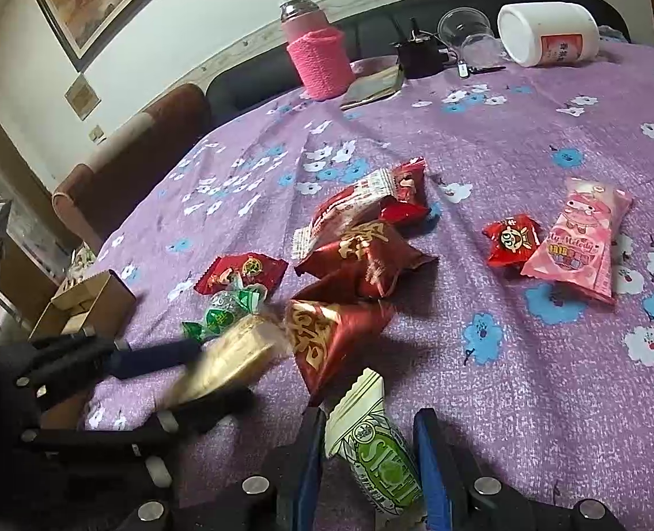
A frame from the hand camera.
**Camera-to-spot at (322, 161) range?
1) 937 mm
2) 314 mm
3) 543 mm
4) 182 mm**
2

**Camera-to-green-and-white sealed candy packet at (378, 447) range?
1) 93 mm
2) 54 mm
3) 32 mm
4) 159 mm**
1

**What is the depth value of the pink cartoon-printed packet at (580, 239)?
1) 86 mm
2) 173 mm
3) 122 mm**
3

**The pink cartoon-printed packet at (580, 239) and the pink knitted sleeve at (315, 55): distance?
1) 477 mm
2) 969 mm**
1

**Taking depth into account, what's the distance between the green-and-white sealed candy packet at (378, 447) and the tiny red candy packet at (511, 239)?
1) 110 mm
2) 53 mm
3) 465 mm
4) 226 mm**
1

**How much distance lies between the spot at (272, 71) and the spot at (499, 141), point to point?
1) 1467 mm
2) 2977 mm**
1

